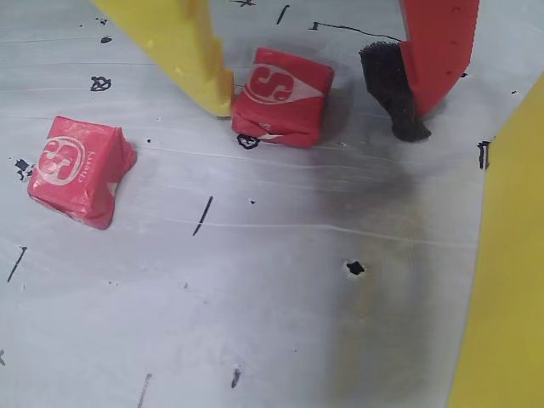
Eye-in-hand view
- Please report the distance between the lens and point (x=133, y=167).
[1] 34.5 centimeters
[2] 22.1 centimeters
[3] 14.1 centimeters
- [3] 14.1 centimeters
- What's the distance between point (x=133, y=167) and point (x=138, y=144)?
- 1.7 centimeters.
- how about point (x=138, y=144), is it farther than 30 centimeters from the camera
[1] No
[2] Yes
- [1] No
